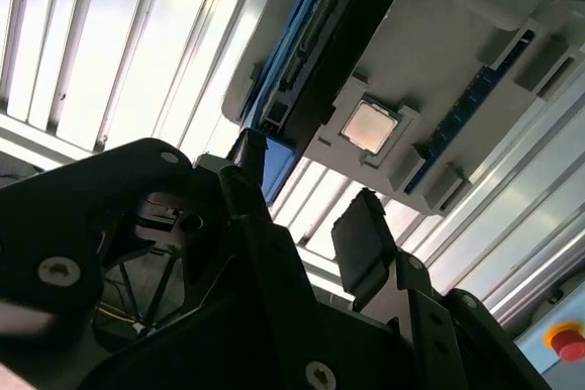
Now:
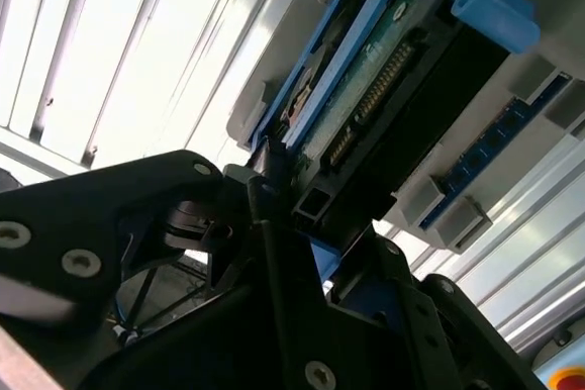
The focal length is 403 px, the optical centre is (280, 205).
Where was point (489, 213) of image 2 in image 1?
[472, 178]
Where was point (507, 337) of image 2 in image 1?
[501, 302]
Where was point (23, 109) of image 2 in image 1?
[39, 105]
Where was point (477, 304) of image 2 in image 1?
[470, 269]
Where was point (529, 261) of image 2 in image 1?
[516, 223]
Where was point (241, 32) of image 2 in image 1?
[230, 21]
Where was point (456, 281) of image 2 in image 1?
[447, 246]
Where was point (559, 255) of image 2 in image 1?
[544, 215]
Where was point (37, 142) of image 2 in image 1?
[54, 134]
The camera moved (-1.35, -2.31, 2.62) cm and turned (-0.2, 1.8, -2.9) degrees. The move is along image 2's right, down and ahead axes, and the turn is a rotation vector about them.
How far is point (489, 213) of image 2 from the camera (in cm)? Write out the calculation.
In image 1: (472, 178)
Lens distortion: small
Without the rotation = (472, 178) rotated by (0.2, -1.8, 2.9) degrees = (458, 186)
Shift in x = 458 - 489 = -31 px
Pixels from centre = 458 - 280 = 178 px
Depth = (focal length · move right - pixels from centre · move ahead) / shift = (403 · (-1.35) - 178 · 2.62) / (-31) = (-544.05 - 466.36) / (-31) = -1010.41 / (-31) = 32.6 cm
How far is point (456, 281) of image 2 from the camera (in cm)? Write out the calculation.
In image 1: (447, 246)
Lens distortion: small
Without the rotation = (447, 246) rotated by (0.2, -1.8, 2.9) degrees = (430, 252)
Shift in y = 252 - 281 = -29 px
Pixels from centre = 252 - 205 = 47 px
Depth = (focal length · move down - pixels from centre · move ahead) / shift = (403 · (-2.31) - 47 · 2.62) / (-29) = (-930.93 - 123.14) / (-29) = -1054.07 / (-29) = 36.3 cm
